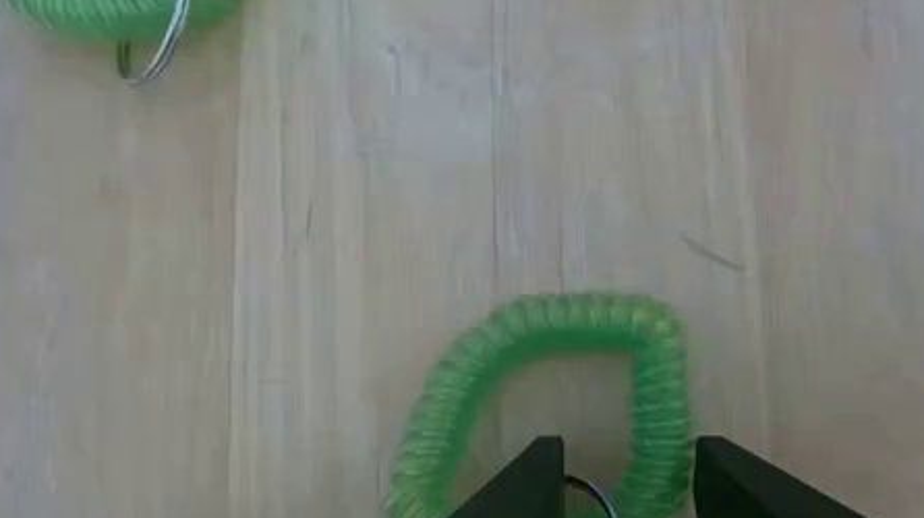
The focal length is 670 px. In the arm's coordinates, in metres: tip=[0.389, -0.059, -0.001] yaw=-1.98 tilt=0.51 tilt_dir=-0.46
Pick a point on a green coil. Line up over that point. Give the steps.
Green coil: pixel (543, 326)
Going straight down, the gripper lands at: (622, 459)
Offset right in the image: about -0.013 m
Offset up in the image: about 0.022 m
Image right, in the arm's axes = (cos(yaw), sin(yaw)) = (cos(-1.98), sin(-1.98)) = (-0.398, -0.917)
Image up, in the arm's axes = (-sin(yaw), cos(yaw)) = (0.917, -0.398)
Move = offset right * image right + offset up * image up = -0.013 * (-0.398, -0.917) + 0.022 * (0.917, -0.398) = (0.025, 0.003) m
Target = tip + move = (0.389, -0.059) + (0.025, 0.003) = (0.414, -0.056) m
Distance to move = sqrt(0.025^2 + 0.003^2) = 0.025 m
Lined up to begin with (within 0.02 m)? 0.025 >= 0.02, so no
